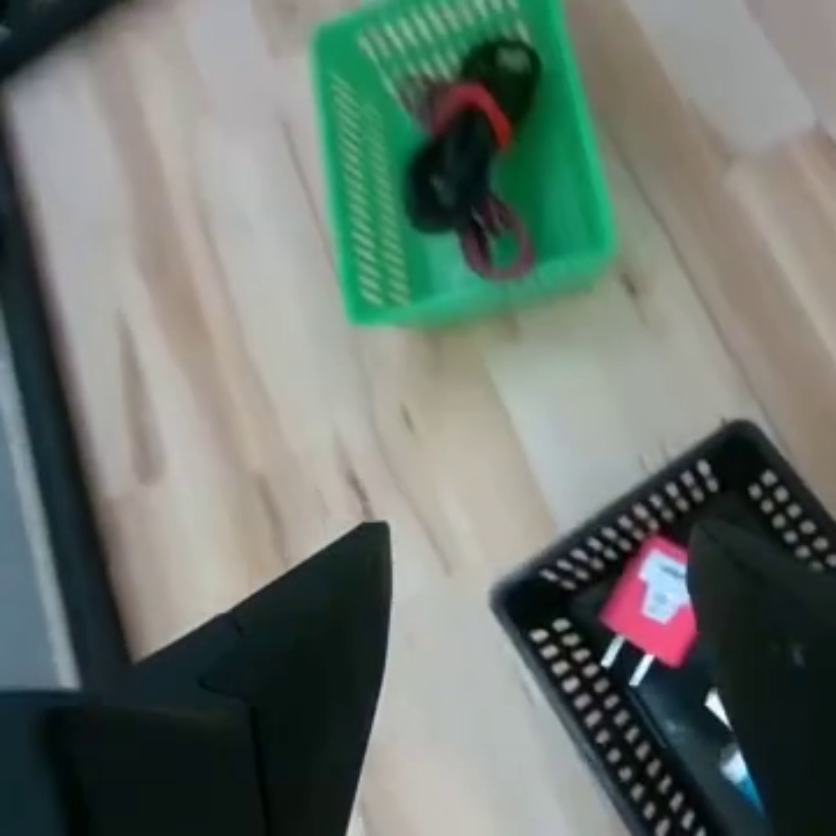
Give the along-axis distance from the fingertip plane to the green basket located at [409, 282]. Approximately 26.3cm
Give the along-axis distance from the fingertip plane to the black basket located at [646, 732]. Approximately 13.5cm
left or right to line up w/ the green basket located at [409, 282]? Left
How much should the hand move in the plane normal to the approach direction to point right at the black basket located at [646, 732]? 5.4cm to the right, 15.5cm down
